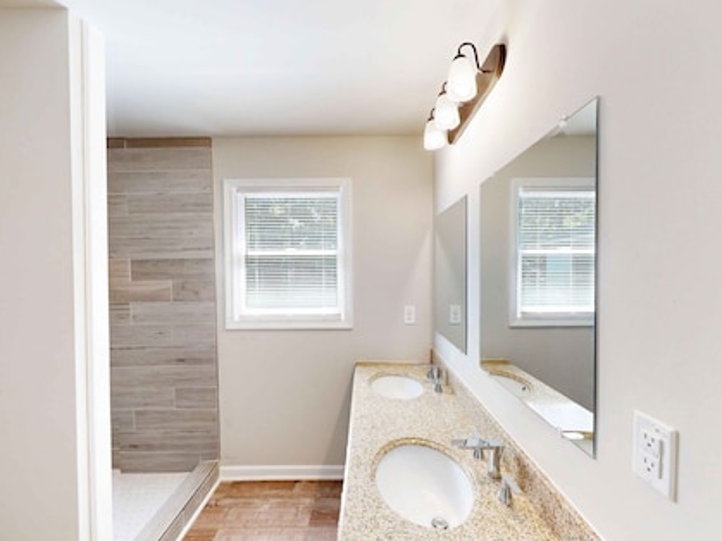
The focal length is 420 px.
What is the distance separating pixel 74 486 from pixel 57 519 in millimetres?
123

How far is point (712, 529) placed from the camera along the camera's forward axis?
561 millimetres

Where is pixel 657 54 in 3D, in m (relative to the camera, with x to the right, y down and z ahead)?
(0.47, -0.34, 0.67)

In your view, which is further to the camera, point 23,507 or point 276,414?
point 276,414

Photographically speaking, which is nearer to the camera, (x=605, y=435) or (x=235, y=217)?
(x=605, y=435)

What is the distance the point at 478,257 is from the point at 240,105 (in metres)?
1.53

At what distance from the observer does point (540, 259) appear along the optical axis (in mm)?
1113

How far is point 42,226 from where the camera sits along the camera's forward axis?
139 centimetres

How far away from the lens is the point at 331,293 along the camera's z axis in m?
2.91

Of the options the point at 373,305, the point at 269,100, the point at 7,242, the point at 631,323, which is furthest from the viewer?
the point at 373,305

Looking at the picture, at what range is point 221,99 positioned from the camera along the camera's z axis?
7.28ft

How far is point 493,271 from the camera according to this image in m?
1.49

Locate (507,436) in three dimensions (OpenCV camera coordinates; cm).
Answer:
(47, 53, 134)

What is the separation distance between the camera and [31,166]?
54.7 inches

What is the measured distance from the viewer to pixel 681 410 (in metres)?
0.62

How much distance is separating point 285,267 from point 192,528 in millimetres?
1608

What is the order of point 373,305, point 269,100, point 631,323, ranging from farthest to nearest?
point 373,305 → point 269,100 → point 631,323

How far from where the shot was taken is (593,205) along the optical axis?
856 millimetres

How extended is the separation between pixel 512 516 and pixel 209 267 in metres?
2.37

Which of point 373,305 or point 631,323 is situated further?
point 373,305

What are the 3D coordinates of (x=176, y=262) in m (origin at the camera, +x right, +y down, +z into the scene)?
(-1.24, -0.05, 2.83)

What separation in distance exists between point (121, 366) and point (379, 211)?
2.02 metres

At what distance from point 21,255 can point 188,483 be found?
1791 mm
